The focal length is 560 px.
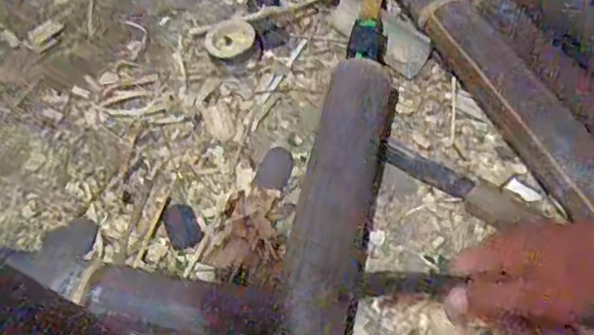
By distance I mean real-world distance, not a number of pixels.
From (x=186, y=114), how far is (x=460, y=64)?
1.186 feet

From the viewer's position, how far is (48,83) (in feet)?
2.668

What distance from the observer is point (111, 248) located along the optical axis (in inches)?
25.96

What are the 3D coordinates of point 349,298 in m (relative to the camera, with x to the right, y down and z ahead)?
(0.057, 0.140, 0.603)

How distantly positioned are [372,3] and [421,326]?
0.453 metres

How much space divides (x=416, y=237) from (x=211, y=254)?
0.232 meters

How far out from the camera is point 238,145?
2.336 feet

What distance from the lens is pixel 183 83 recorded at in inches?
30.57

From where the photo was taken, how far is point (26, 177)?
0.725 metres

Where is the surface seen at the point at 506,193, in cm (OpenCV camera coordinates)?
(24.1, 3.0, 64.9)

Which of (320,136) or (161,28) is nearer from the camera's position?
(320,136)

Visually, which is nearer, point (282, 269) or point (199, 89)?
point (282, 269)

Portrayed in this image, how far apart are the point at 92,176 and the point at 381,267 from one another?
37.8 cm

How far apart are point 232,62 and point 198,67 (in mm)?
48

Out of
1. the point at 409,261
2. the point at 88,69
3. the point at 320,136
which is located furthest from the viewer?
the point at 88,69

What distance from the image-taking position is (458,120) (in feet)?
2.307

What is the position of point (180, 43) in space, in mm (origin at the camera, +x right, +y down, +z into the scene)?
(-170, -181, 823)

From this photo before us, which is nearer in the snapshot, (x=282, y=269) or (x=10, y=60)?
(x=282, y=269)

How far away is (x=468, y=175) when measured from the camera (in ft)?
2.196

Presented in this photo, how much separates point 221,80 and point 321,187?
0.213m

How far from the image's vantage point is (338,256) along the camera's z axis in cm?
63.3

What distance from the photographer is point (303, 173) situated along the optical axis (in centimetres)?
68.5

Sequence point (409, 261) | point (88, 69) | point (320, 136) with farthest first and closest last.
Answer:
point (88, 69) > point (320, 136) > point (409, 261)
